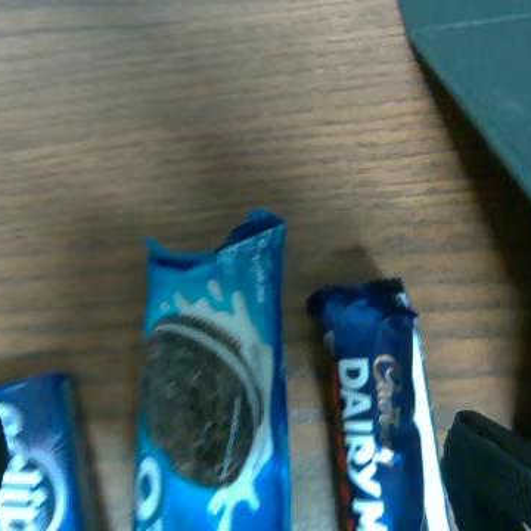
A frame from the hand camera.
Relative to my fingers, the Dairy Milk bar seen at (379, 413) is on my right.
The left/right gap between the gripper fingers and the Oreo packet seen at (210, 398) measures 0.2 centimeters to the left.
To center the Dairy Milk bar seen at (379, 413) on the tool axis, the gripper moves 4.9 centimeters to the right and 3.2 centimeters down.
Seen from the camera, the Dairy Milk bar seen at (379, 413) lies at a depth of 14.5 centimeters.
